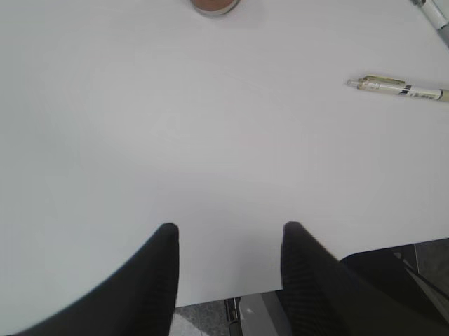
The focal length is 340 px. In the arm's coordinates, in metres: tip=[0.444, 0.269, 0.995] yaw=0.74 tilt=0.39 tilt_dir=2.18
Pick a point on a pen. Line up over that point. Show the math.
Pen: at (386, 85)
Where the gripper would land: (216, 193)
Error right in the picture: about 0.171 m
Error up in the picture: about 0.110 m
Picture right, in the arm's axes = (cos(yaw), sin(yaw)) = (cos(0.74), sin(0.74)) = (0.738, 0.674)
Picture up, in the arm's axes = (-sin(yaw), cos(yaw)) = (-0.674, 0.738)
Move = error right * picture right + error up * picture up = 0.171 * (0.738, 0.674) + 0.110 * (-0.674, 0.738) = (0.052, 0.196) m
Target = tip + move = (0.444, 0.269) + (0.052, 0.196) = (0.496, 0.465) m
Length of the move = sqrt(0.052^2 + 0.196^2) = 0.203 m
Lined up already (within 0.02 m)? 0.203 >= 0.02, so no
